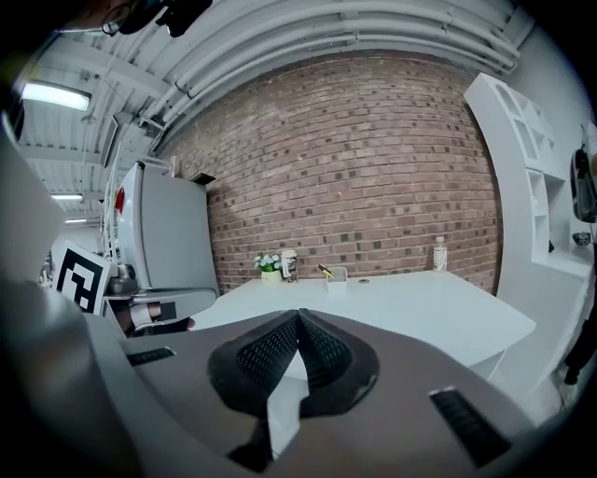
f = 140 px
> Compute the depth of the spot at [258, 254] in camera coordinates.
91.3 cm.
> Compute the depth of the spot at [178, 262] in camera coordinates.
69.1 cm.
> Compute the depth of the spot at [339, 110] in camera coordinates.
67.4 cm.
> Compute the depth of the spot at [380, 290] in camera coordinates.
53.5 cm.
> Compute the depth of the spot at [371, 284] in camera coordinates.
61.6 cm.
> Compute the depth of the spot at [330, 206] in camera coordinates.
75.6 cm.
